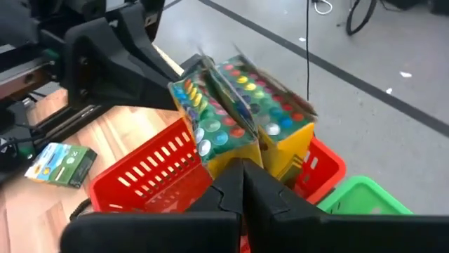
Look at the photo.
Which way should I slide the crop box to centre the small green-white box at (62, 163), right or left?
left
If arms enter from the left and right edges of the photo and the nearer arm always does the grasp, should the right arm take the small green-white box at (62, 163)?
no
